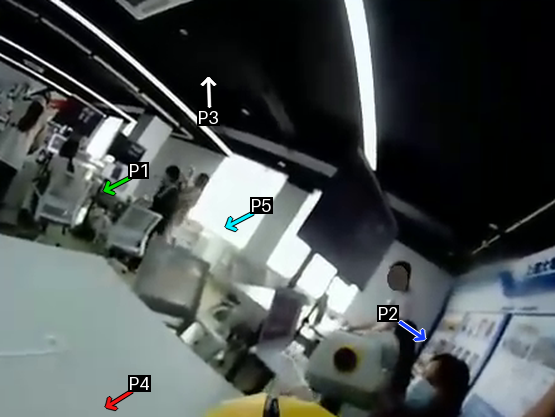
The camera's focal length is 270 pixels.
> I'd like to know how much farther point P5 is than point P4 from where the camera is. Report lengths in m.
roughly 4.96 m
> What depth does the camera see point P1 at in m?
roughly 3.05 m
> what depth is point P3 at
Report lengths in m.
roughly 3.56 m
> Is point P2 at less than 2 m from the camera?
no
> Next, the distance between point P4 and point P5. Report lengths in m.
roughly 5.00 m
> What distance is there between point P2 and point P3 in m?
roughly 5.17 m
